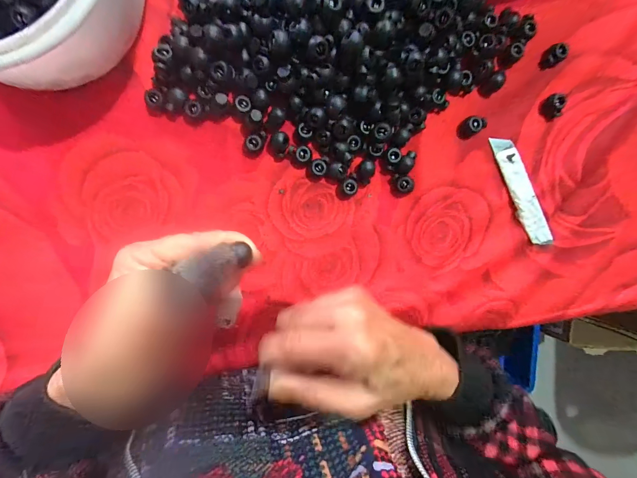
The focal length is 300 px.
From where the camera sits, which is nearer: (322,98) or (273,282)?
(322,98)

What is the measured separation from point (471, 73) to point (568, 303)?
0.22 meters

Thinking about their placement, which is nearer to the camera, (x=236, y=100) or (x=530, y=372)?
(x=236, y=100)

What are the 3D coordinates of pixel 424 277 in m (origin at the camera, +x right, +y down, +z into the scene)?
(0.091, 0.033, 0.264)

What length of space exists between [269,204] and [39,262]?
183mm

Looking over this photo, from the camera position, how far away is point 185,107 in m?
0.23

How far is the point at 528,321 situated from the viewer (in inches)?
11.09

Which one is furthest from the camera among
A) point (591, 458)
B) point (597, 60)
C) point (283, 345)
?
point (591, 458)

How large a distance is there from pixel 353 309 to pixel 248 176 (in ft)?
0.45

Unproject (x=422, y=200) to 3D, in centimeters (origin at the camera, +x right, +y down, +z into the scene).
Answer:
(8.9, -3.3, 26.2)

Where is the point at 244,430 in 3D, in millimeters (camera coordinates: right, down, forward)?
(-48, 124, 197)

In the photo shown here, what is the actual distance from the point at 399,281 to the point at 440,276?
3.5cm

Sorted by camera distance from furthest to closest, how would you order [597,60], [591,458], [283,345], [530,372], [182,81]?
[591,458] > [530,372] > [597,60] > [182,81] > [283,345]

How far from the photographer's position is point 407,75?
22.3 cm

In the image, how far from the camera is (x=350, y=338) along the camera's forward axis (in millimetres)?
178

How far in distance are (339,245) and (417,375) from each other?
0.379ft

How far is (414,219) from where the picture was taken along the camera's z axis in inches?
10.38

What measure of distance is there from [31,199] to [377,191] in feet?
0.89

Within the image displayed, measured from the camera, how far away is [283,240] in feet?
0.85

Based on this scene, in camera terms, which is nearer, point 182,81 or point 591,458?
point 182,81

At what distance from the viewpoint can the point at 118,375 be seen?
183mm

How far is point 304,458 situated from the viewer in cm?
18.4

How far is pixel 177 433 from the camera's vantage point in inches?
7.28
